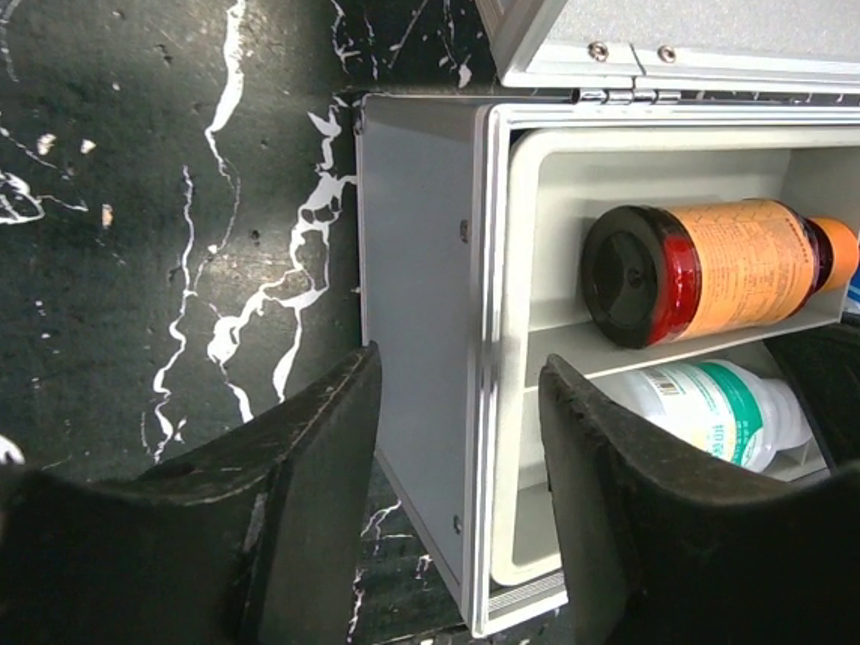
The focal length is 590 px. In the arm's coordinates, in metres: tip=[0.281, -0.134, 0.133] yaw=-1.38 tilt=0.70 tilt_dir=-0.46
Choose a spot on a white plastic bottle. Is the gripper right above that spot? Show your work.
White plastic bottle: pixel (737, 415)
Going straight down, the gripper lands at: (438, 346)
Offset right in the image ≈ 0.102 m
Offset up in the image ≈ -0.039 m
Image right, in the arm's axes = (cos(yaw), sin(yaw)) = (cos(-1.38), sin(-1.38)) = (0.190, -0.982)
Image up, in the arm's axes = (-sin(yaw), cos(yaw)) = (0.982, 0.190)
Move = offset right × image right + offset up × image up = 0.102 × (0.190, -0.982) + (-0.039) × (0.982, 0.190) = (-0.019, -0.108) m
Target = tip + move = (0.281, -0.134) + (-0.019, -0.108) = (0.262, -0.242) m
Length of the move = √((-0.019)² + (-0.108)²) = 0.110 m
Lined up (within 0.02 m)? 0.110 ≥ 0.02, so no
